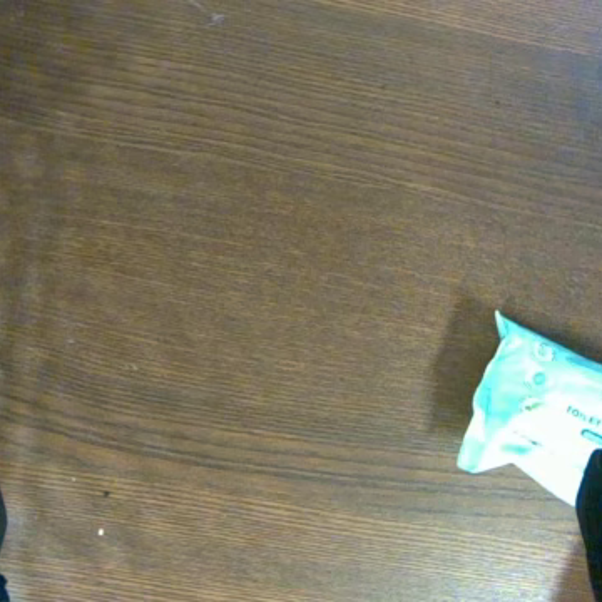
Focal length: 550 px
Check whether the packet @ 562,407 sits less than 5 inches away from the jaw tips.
No
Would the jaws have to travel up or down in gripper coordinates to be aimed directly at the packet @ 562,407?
Down
